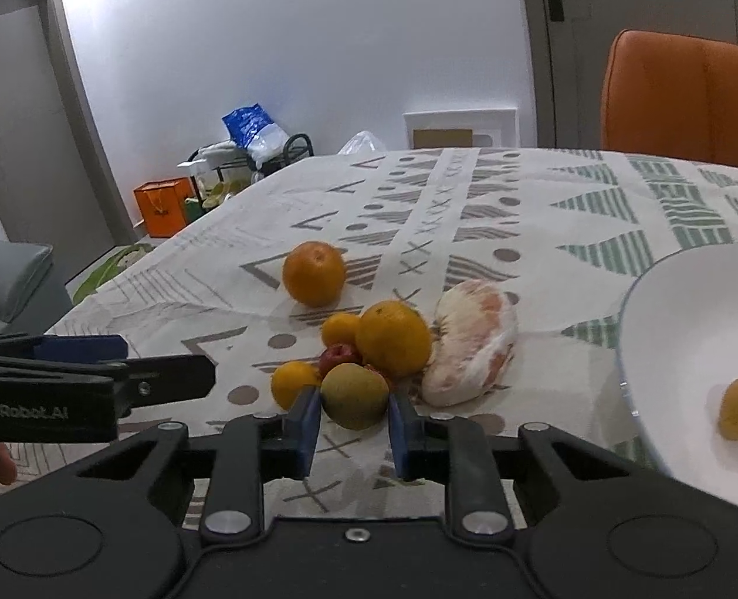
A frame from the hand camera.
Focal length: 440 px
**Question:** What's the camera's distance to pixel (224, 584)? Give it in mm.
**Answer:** 44 mm

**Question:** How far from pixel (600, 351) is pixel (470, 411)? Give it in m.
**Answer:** 0.075 m

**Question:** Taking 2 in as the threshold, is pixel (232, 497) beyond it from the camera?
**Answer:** yep

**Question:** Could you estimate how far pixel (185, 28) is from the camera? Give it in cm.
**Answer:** 174.6 cm

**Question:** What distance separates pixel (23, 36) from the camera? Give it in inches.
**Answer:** 61.3 in

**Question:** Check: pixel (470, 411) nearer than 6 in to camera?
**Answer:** nope

